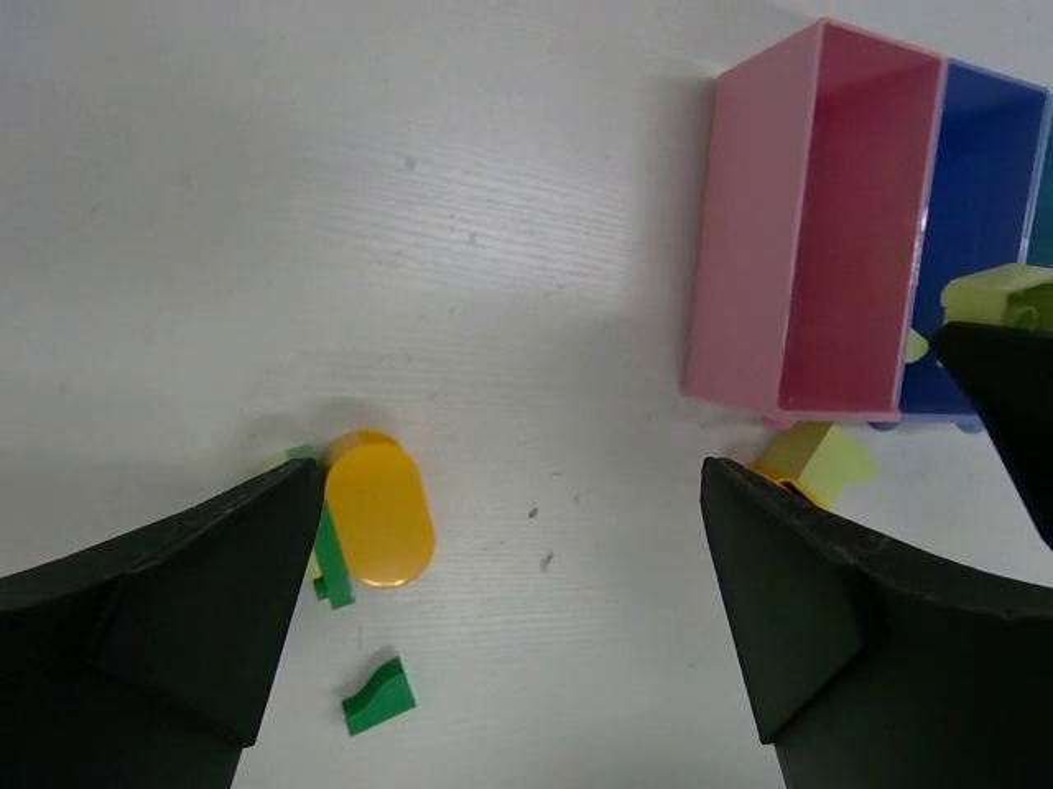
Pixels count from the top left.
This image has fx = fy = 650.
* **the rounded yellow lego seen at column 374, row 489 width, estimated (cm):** 3.7
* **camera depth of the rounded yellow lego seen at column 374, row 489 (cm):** 26.1
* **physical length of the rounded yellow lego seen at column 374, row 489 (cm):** 6.7
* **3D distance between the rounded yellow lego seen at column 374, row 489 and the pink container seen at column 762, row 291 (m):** 0.189
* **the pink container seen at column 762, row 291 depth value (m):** 0.287
